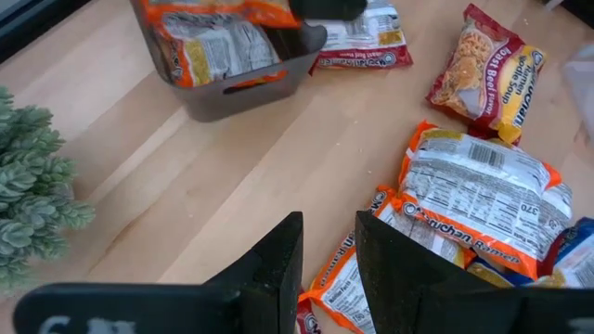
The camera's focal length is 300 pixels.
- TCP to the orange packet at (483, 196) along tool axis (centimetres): 14.1
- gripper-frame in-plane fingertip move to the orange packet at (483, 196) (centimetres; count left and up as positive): (-15.0, -5.5)
